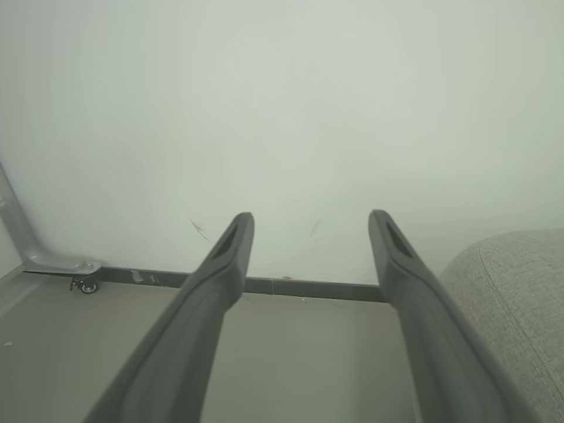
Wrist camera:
is the surface at 9,104 nearer to camera compared to the surface at 452,278
Format: JSON
Answer: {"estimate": false}
Looking at this photo, what's the depth of the surface at 487,287 in mm? Format: JSON
Answer: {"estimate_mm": 252}
Estimate how far from the lens the surface at 366,145 is. Report lengths in mm. Format: JSON
Answer: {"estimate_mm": 525}
Does the surface at 442,34 lie farther from the camera than the surface at 201,134? Format: JSON
Answer: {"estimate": false}
The surface at 442,34 is how far from the surface at 452,278 in mm? Format: JSON
Answer: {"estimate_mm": 356}
I'd like the distance from the camera to the surface at 3,117. Report lengths in mm. Format: JSON
Answer: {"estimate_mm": 657}
